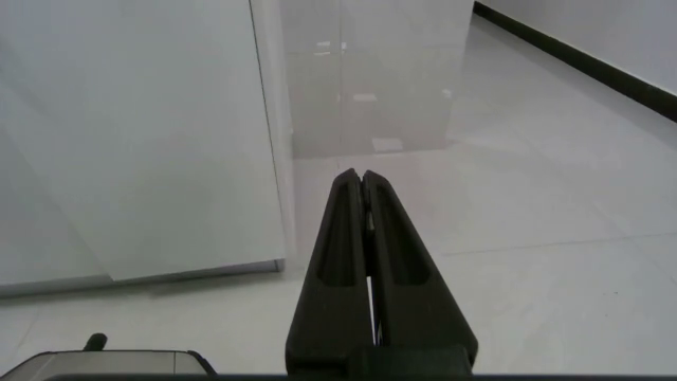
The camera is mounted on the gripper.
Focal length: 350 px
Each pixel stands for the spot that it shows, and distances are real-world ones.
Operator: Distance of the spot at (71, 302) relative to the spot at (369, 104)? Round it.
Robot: 1.03 meters
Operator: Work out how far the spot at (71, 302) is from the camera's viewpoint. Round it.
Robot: 0.83 meters
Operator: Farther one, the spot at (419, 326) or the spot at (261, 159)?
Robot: the spot at (261, 159)
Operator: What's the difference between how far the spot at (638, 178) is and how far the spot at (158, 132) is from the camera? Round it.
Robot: 0.58 meters
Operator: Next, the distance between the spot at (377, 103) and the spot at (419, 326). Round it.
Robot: 1.21 meters
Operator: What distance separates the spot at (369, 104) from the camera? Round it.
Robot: 1.22 meters
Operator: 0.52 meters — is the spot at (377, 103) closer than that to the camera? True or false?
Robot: false
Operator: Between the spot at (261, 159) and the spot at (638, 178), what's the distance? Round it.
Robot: 1.26 meters
